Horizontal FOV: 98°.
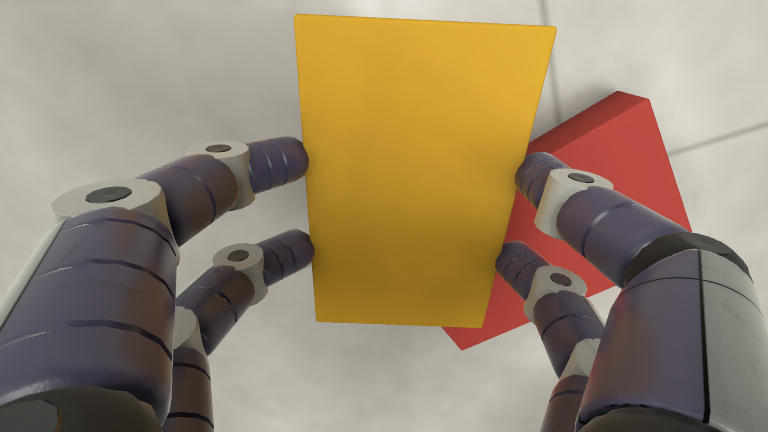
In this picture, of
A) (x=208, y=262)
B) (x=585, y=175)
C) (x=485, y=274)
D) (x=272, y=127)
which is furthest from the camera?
(x=208, y=262)

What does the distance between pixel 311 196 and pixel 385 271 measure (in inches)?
2.69

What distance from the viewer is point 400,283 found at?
22.3 cm

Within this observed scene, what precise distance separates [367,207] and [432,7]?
167 mm

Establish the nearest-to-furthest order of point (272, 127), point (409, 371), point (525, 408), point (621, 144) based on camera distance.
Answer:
point (621, 144) → point (272, 127) → point (409, 371) → point (525, 408)

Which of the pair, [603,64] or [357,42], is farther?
[603,64]

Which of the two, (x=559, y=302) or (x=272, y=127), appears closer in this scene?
(x=559, y=302)

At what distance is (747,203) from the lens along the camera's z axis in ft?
1.053

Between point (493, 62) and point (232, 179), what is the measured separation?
0.130 metres

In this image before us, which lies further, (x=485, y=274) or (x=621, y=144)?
(x=621, y=144)

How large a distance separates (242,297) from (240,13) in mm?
219

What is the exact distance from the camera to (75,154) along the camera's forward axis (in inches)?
12.44

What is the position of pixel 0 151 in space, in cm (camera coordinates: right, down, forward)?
(-36.0, -6.1, 31.7)

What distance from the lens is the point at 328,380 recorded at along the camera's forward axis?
46.5 centimetres

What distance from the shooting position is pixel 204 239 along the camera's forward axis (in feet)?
1.175

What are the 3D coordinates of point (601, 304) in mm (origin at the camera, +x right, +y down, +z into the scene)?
(249, 101, 386)

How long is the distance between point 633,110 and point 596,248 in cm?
18.2

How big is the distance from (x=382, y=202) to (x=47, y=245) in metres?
0.139

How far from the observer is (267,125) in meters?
0.298

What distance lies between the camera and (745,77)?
10.58 inches

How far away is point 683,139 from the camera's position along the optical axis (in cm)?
29.4

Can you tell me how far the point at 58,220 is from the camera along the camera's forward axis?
3.74 inches

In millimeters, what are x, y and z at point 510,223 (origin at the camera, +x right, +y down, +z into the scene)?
(110, 7, 293)
